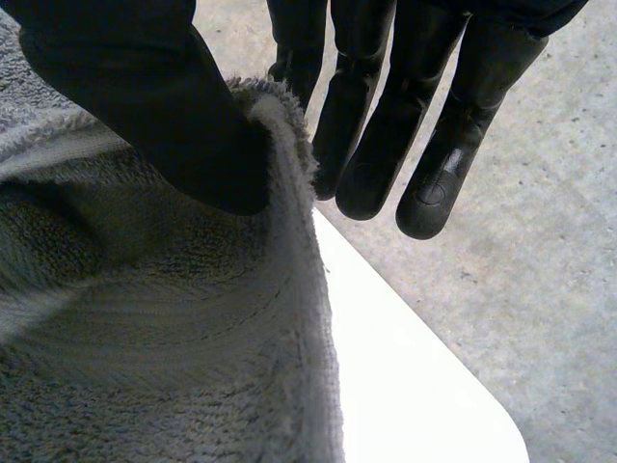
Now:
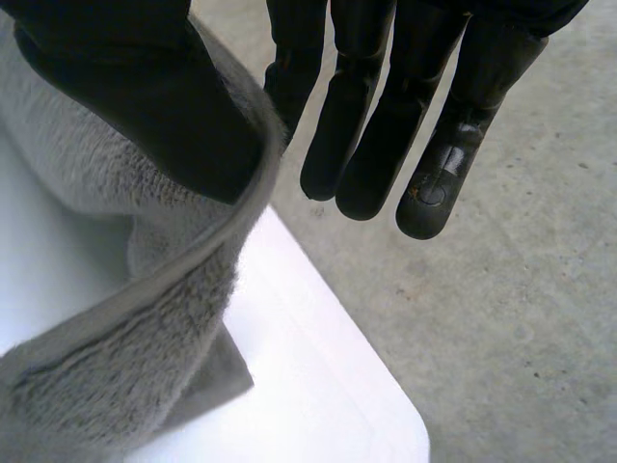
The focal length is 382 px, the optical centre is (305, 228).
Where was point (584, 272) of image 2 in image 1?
out of view
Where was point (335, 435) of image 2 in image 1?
[435, 441]
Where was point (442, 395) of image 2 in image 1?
[527, 386]
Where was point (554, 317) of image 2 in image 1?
out of view
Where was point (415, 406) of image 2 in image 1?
[497, 401]
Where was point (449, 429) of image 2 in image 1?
[542, 423]
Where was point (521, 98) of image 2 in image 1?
[579, 42]
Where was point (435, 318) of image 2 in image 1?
[509, 300]
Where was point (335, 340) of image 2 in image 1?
[405, 335]
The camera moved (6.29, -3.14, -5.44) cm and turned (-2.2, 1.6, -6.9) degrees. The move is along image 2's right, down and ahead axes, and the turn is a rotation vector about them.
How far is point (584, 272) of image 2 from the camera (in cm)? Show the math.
In image 1: out of view, so can't triangulate
Estimated depth ~ 57.2 cm
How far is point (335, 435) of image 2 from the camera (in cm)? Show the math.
In image 1: (435, 441)
Lens distortion: small
With the camera's turn undone = (435, 441) rotated by (2.2, -1.6, 6.9) degrees = (396, 434)
Parallax in x = 396 - 335 = 61 px
Pixels from centre = 396 - 305 = 91 px
Depth = (focal length * move right - pixels from centre * move ahead) / parallax = (382 * 6.29 - 91 * (-5.44)) / 61 = (2402.78 - (-495.04)) / 61 = 2897.82 / 61 = 47.5 cm
